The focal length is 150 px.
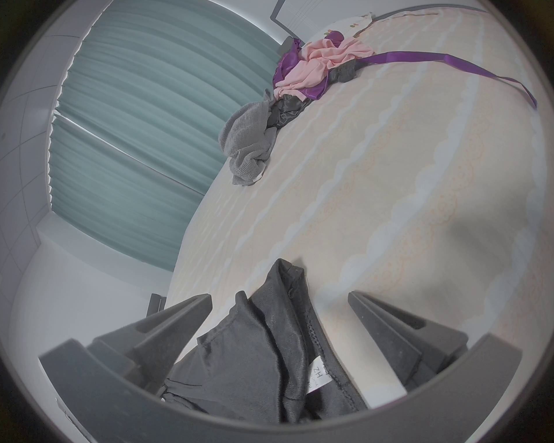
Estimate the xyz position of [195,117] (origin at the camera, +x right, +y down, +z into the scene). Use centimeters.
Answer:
(-75.7, -96.6, 112.0)

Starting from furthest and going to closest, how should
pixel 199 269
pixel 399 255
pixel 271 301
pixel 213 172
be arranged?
pixel 213 172 → pixel 199 269 → pixel 271 301 → pixel 399 255

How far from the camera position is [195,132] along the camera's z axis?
120.4 cm

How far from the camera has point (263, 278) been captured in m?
0.163

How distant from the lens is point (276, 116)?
1.160 ft

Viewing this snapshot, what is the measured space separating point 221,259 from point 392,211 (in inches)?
11.26

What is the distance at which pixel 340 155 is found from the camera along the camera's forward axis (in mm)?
150

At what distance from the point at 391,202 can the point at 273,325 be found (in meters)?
0.134

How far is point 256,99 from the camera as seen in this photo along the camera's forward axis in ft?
3.807

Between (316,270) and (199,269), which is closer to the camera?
(316,270)

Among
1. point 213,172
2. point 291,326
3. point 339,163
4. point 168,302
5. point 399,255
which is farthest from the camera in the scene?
point 213,172

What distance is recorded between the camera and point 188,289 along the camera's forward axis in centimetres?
40.9

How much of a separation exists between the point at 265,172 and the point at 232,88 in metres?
1.391

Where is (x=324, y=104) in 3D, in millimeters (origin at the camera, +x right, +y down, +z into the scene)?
(91, -226, 238)

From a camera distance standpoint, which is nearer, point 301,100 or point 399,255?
point 399,255

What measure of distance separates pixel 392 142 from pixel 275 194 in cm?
16.3

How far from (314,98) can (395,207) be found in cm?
32.9

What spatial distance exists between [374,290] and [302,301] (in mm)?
54

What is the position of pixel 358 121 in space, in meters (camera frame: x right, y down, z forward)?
(0.098, -0.121, 0.147)

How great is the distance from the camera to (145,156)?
115.6cm

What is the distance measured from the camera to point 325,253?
0.391ft

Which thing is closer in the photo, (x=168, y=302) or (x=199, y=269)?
(x=199, y=269)

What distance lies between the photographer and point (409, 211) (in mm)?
79
